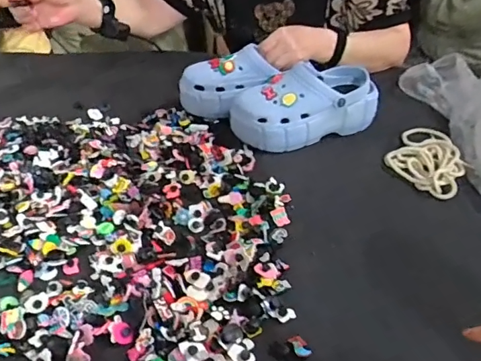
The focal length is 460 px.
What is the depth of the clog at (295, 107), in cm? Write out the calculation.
Opposite edges: (230, 127), (377, 87)
Real size ≈ 26.0 cm
Size in pixels = √((377 − 230)² + (127 − 87)²) = 152 px
Distance from the camera = focal length × real size / size in pixels = 460 × 26.0 / 152 = 78.7 cm
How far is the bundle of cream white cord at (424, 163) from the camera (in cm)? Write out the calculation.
Opposite edges: (391, 150), (453, 197)
Real size ≈ 12.3 cm
Size in pixels = √((453 − 391)² + (197 − 150)²) = 78 px
Distance from the camera = focal length × real size / size in pixels = 460 × 12.3 / 78 = 72.5 cm
